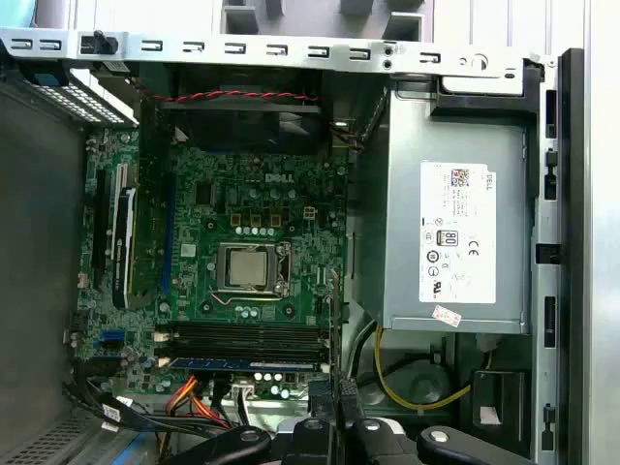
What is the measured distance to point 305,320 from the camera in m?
0.35

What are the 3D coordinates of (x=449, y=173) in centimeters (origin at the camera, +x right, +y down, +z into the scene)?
(7.9, -3.5, 21.4)

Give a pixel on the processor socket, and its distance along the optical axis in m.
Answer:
(253, 266), 0.346 m

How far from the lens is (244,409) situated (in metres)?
0.30

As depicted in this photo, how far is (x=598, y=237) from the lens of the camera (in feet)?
0.62

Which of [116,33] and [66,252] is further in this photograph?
[66,252]

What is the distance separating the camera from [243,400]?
0.31 meters

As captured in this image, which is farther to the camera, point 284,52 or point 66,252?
point 66,252

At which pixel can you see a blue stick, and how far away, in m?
(243, 364), 0.330 m

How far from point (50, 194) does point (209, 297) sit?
0.16 meters

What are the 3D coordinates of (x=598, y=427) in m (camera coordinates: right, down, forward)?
(0.141, 0.093, 0.185)

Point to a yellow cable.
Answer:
[420,406]

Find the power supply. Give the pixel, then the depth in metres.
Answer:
(456,232), 0.212 metres

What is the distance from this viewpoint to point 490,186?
0.21 meters

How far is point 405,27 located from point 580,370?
0.30 meters

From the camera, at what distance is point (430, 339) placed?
14.18 inches

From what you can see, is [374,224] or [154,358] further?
[154,358]

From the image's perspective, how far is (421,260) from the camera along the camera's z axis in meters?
0.21

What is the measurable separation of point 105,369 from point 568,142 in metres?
0.37

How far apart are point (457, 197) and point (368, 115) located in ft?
0.35

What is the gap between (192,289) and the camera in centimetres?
35.0
